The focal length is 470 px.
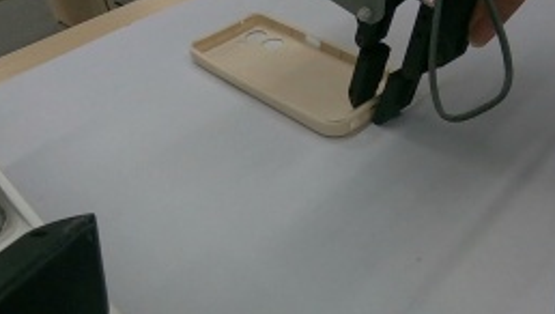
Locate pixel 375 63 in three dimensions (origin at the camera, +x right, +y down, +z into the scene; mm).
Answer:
(63, -60, 305)

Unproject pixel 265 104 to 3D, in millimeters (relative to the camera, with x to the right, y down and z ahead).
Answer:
(-8, -37, 339)

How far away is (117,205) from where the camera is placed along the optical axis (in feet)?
0.900

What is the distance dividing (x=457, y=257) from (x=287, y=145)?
127mm

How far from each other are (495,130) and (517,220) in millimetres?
76

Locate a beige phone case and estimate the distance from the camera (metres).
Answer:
(287,65), 0.371 metres

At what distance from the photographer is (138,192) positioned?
0.922ft

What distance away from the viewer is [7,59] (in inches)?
18.98

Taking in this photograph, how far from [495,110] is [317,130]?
0.395 ft

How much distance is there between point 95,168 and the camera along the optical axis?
0.987ft

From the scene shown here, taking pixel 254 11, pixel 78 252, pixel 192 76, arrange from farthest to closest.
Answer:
1. pixel 254 11
2. pixel 192 76
3. pixel 78 252

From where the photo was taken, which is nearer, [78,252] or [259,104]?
[78,252]

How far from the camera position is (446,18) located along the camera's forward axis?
0.247 meters

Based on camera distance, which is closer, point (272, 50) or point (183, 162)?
point (183, 162)

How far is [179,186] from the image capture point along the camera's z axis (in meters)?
0.282

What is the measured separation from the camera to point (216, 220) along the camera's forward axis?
0.847ft

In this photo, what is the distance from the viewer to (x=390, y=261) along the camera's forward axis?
22.6cm

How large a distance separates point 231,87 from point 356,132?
0.353ft
